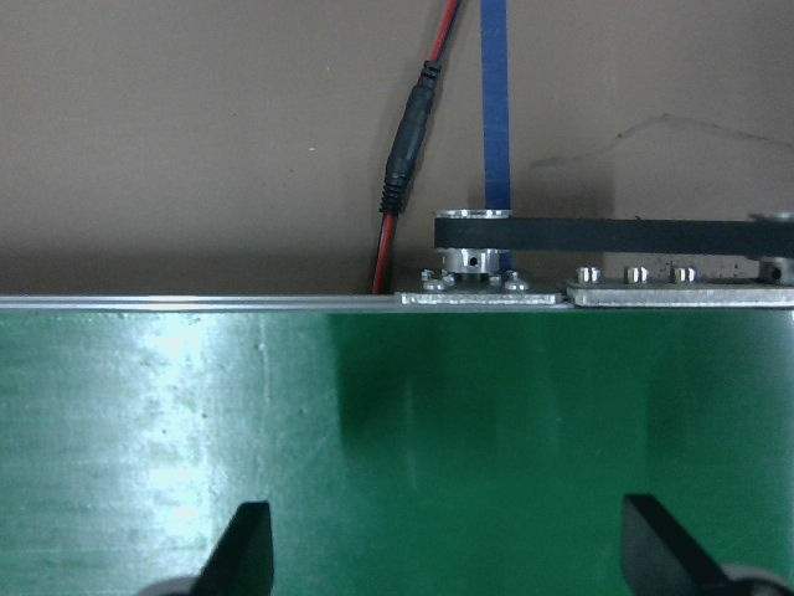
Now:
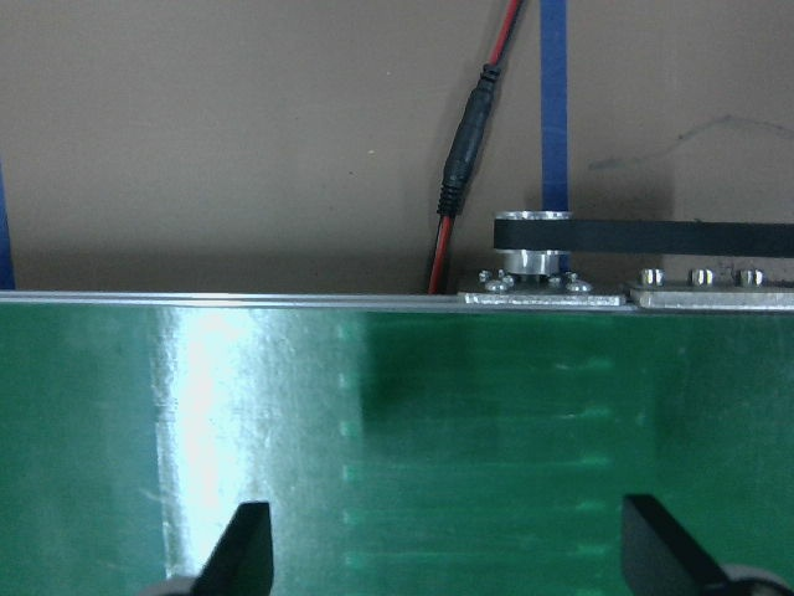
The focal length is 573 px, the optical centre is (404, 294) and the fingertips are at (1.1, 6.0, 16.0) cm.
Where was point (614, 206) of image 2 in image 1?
[556, 205]
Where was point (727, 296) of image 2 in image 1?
[660, 293]
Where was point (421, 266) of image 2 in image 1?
[364, 265]
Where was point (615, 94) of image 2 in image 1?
[556, 93]
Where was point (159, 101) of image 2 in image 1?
[89, 95]
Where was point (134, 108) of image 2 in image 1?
[62, 103]
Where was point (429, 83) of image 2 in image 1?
[370, 80]
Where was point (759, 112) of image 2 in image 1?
[696, 111]
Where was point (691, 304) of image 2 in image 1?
[625, 302]
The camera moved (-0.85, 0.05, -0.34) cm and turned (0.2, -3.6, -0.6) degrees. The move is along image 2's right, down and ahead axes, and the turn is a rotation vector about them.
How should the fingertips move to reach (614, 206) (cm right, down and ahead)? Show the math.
Same point in image 1: (556, 205)
Lens distortion: small
Without the rotation = (556, 205) rotated by (-0.2, 3.6, 0.6) degrees = (596, 207)
Shift in x = 596 - 614 = -18 px
Pixels from centre = 596 - 404 = 192 px
Depth = (focal length * move right - pixels from centre * move ahead) / shift = (573 * (-0.85) - 192 * (-0.34)) / (-18) = (-487.05 - (-65.28)) / (-18) = -421.77 / (-18) = 23.4 cm
Right of the camera = (x - centre x) * depth / focal length = (614 - 404) * 23.4 / 573 = 8.6 cm
Down from the camera = (y - centre y) * depth / focal length = (206 - 294) * 23.4 / 573 = -3.6 cm
From the fingertips = (right, down, depth) - fingertips = (8.6, -3.6, 23.4) - (1.1, 6.0, 16.0) = (7.5, -9.6, 7.4) cm
Between the fingers? no
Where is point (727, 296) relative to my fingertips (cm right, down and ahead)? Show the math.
Same point in image 1: (660, 293)
Lens distortion: small
Without the rotation = (660, 293) rotated by (-0.2, 3.6, 0.6) degrees = (704, 298)
Shift in x = 704 - 727 = -23 px
Pixels from centre = 704 - 404 = 300 px
Depth = (focal length * move right - pixels from centre * move ahead) / shift = (573 * (-0.85) - 300 * (-0.34)) / (-23) = (-487.05 - (-102)) / (-23) = -385.05 / (-23) = 16.7 cm
Right of the camera = (x - centre x) * depth / focal length = (727 - 404) * 16.7 / 573 = 9.4 cm
Down from the camera = (y - centre y) * depth / focal length = (296 - 294) * 16.7 / 573 = 0.1 cm
From the fingertips = (right, down, depth) - fingertips = (9.4, 0.1, 16.7) - (1.1, 6.0, 16.0) = (8.3, -5.9, 0.7) cm
Between the fingers? no
